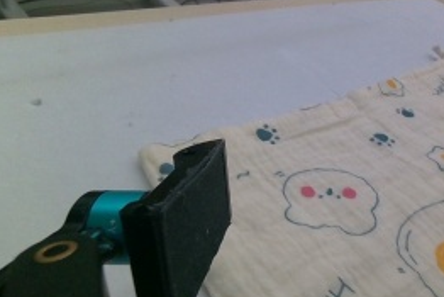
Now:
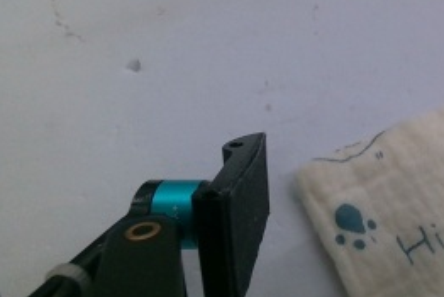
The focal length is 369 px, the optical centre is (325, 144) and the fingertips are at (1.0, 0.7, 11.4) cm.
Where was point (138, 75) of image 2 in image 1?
[37, 107]
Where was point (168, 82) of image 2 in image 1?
[60, 111]
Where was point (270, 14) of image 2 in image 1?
[141, 77]
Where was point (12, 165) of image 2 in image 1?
out of view
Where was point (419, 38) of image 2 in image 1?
[236, 89]
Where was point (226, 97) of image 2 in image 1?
[102, 120]
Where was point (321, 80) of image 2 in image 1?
[168, 110]
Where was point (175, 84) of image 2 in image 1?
[65, 112]
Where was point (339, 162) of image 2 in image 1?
[170, 146]
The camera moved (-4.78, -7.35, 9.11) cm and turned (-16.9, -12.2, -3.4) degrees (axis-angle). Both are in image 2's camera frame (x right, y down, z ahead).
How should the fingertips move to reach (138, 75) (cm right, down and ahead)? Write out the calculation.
Match in image 1: (37, 107)
Lens distortion: small
With the camera's turn undone = (37, 107) rotated by (16.9, 12.2, 3.4) degrees = (136, -12)
Shift in y = -12 − 75 = -87 px
Pixels from centre = -12 − 144 = -156 px
Depth = (focal length × move down − pixels from centre × move ahead) ÷ shift = (369 × (-7.35) − (-156) × 9.11) ÷ (-87) = (-2712.15 − (-1421.16)) ÷ (-87) = -1290.99 ÷ (-87) = 14.8 cm
Right of the camera = (x − centre x) × depth ÷ focal length = (138 − 325) × 14.8 ÷ 369 = -7.5 cm
Down from the camera = (y − centre y) × depth ÷ focal length = (75 − 144) × 14.8 ÷ 369 = -2.8 cm
From the fingertips = (right, down, depth) − fingertips = (-7.5, -2.8, 14.8) − (1.0, 0.7, 11.4) = (-8.5, -3.5, 3.4) cm
Between the fingers? no
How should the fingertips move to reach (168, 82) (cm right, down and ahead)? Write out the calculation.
Match in image 1: (60, 111)
Lens distortion: small
With the camera's turn undone = (60, 111) rotated by (16.9, 12.2, 3.4) degrees = (156, -7)
Shift in y = -7 − 82 = -89 px
Pixels from centre = -7 − 144 = -151 px
Depth = (focal length × move down − pixels from centre × move ahead) ÷ shift = (369 × (-7.35) − (-151) × 9.11) ÷ (-89) = (-2712.15 − (-1375.61)) ÷ (-89) = -1336.54 ÷ (-89) = 15.0 cm
Right of the camera = (x − centre x) × depth ÷ focal length = (168 − 325) × 15.0 ÷ 369 = -6.4 cm
Down from the camera = (y − centre y) × depth ÷ focal length = (82 − 144) × 15.0 ÷ 369 = -2.5 cm
From the fingertips = (right, down, depth) − fingertips = (-6.4, -2.5, 15.0) − (1.0, 0.7, 11.4) = (-7.4, -3.2, 3.6) cm
Between the fingers? no
